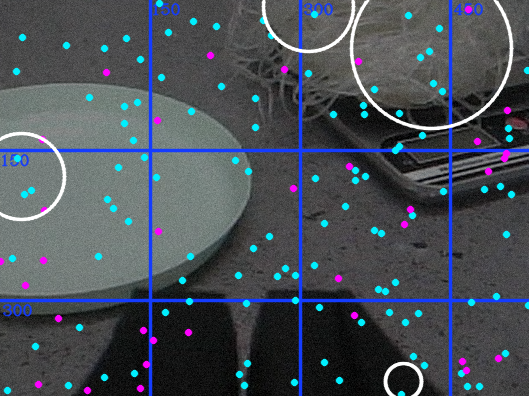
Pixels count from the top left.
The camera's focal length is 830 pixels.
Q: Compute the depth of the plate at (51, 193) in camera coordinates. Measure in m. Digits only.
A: 0.419
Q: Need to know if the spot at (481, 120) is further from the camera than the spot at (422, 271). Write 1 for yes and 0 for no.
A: 1
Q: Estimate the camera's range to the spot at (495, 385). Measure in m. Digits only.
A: 0.337
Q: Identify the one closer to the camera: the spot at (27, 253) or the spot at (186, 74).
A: spot at (27, 253)
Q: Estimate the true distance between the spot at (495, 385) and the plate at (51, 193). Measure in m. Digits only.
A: 0.228
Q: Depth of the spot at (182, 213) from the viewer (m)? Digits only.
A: 0.410
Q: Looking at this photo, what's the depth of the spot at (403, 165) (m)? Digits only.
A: 0.430
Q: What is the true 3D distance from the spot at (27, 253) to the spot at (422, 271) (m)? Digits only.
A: 0.181
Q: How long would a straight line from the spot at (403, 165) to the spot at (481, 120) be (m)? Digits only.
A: 0.073
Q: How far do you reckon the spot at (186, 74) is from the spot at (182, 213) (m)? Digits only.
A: 0.166
